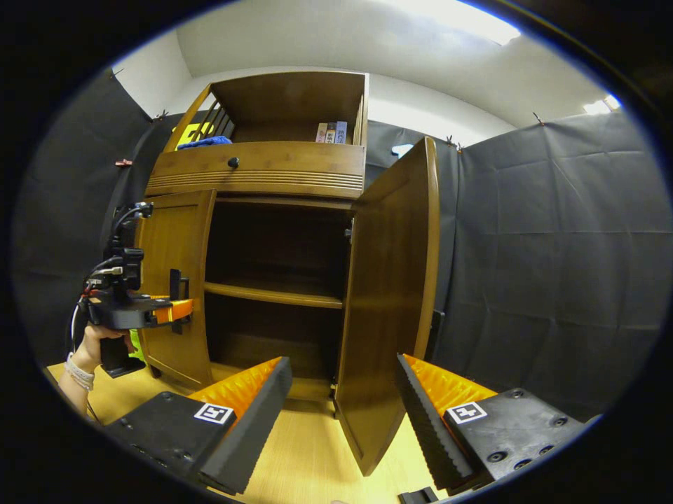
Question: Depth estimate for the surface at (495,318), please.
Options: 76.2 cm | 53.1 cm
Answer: 76.2 cm

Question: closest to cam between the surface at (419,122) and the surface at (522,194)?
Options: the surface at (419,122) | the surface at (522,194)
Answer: the surface at (522,194)

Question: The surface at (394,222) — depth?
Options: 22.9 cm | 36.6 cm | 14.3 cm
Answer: 22.9 cm

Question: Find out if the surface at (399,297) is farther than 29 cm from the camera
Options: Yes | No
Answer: No

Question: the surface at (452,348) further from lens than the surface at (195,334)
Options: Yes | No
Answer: Yes

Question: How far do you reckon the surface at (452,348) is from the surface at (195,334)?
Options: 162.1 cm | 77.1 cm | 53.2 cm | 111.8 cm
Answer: 111.8 cm

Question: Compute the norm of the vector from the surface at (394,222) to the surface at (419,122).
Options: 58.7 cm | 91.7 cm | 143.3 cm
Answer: 143.3 cm

